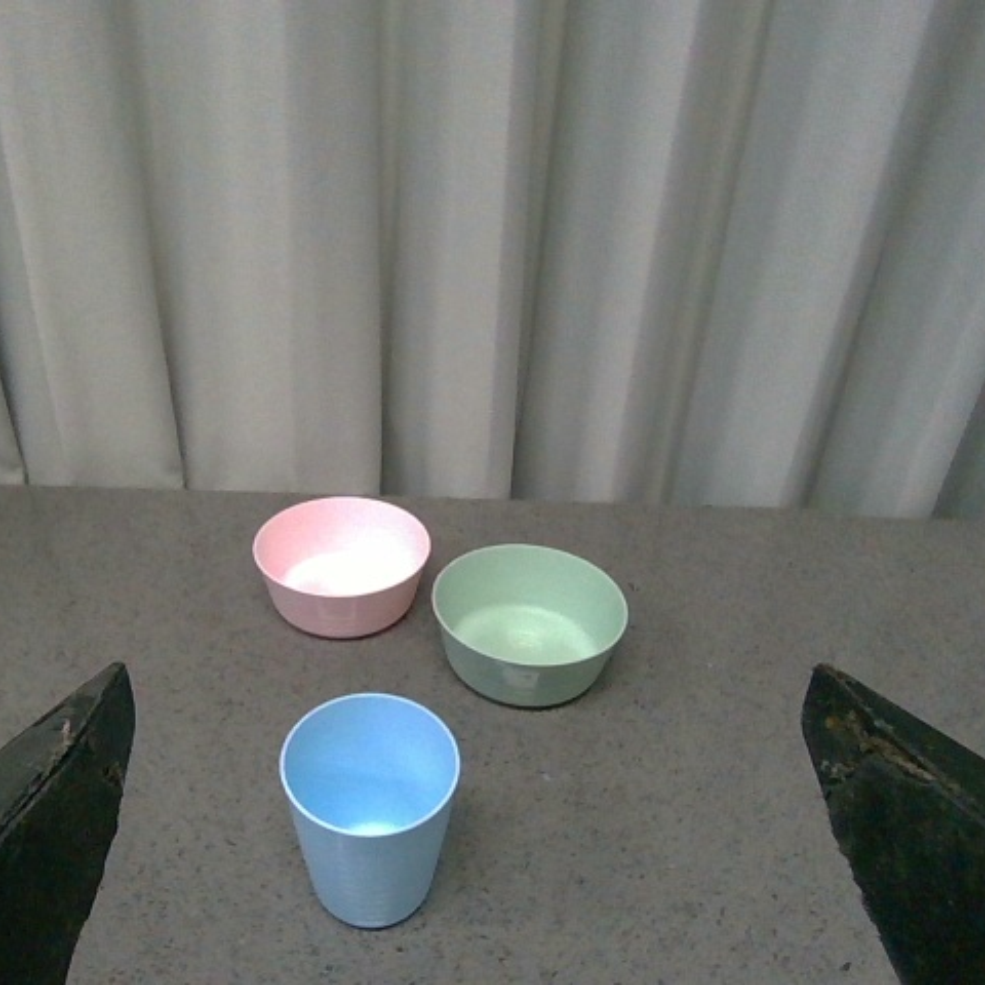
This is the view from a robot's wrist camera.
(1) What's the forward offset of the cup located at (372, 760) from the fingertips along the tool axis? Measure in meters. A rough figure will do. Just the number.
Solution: 0.20
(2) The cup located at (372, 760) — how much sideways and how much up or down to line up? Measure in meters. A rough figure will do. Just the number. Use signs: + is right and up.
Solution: (-0.01, -0.24)
